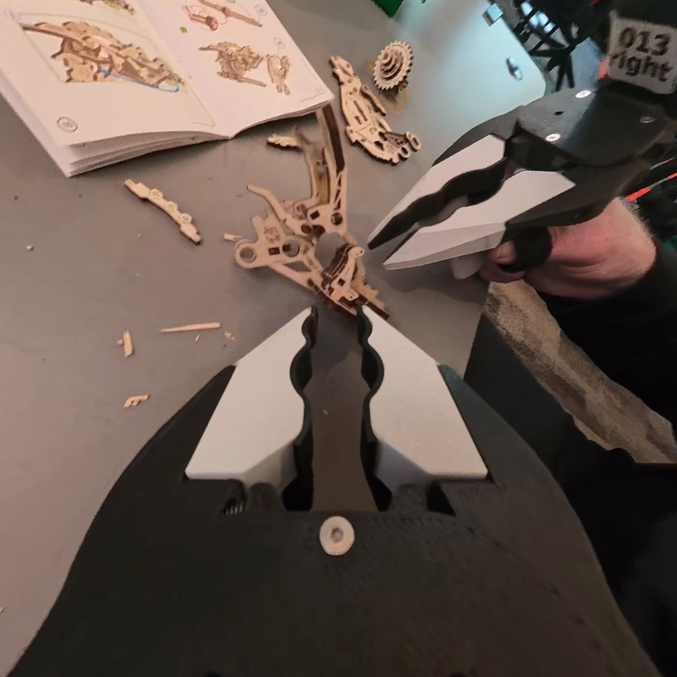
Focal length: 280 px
Input: Which one is closer to the lens, the surface at <126, 18> or the surface at <485, 345>, in this image? Use a full sentence.
Output: Of the two, the surface at <126, 18> and the surface at <485, 345>, the one nearest the camera is the surface at <126, 18>.
Input: Say the depth of the surface at <642, 534>. Use a full sentence.
Output: The distance between the lens and the surface at <642, 534> is 184 mm.
Input: Which sits further from the lens, the surface at <37, 144> or the surface at <444, 20>? Use a full sentence.
Output: Of the two, the surface at <444, 20> and the surface at <37, 144>, the farther is the surface at <444, 20>.
Input: For the surface at <645, 311> and the surface at <96, 345>, which is farther from the camera? Use a full sentence.
Output: Of the surface at <645, 311> and the surface at <96, 345>, the one sitting further away is the surface at <645, 311>.
Input: Calculate the distance from the surface at <485, 345> to the surface at <444, 20>. Use a full sentence.
Output: The 3D distance between the surface at <485, 345> and the surface at <444, 20> comes to 389 mm.
Input: How long would a straight line from the surface at <645, 311> to the surface at <37, 144> be? Use a full sentence.
Output: The 3D distance between the surface at <645, 311> and the surface at <37, 144> comes to 391 mm.
